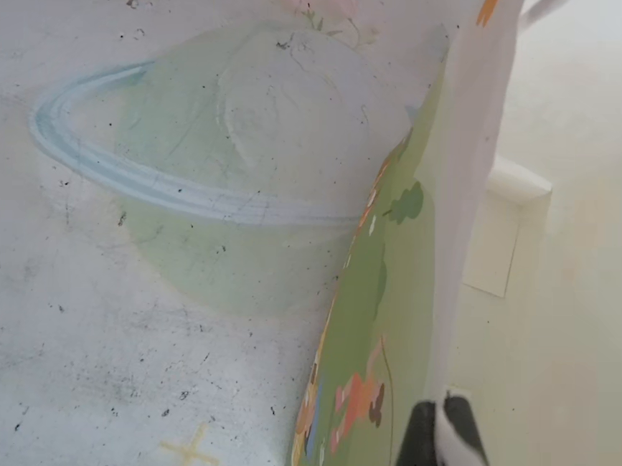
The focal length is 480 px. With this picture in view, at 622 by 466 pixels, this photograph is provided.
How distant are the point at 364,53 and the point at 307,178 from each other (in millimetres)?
103

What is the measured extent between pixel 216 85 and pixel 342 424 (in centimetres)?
25.5

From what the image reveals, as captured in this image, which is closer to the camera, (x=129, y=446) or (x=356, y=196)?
(x=129, y=446)

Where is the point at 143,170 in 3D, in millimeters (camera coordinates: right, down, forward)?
(-98, -39, 337)

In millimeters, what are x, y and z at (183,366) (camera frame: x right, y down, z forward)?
(-68, 70, 328)

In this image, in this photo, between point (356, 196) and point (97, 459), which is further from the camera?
point (356, 196)

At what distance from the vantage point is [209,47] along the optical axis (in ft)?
1.151

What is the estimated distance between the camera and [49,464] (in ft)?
1.037

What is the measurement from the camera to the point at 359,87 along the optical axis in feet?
1.187

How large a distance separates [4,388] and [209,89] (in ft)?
0.615

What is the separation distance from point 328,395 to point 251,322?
0.152m

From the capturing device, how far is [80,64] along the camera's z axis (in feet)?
1.114

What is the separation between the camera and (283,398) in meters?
0.331

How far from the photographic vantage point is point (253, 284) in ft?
1.106

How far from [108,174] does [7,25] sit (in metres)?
0.103

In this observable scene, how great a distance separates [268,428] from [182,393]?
5.3cm

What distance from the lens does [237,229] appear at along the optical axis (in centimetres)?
34.0

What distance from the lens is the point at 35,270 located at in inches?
12.79

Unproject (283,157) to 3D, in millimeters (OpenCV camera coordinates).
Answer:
(-16, -50, 348)

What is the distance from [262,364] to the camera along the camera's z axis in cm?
33.2
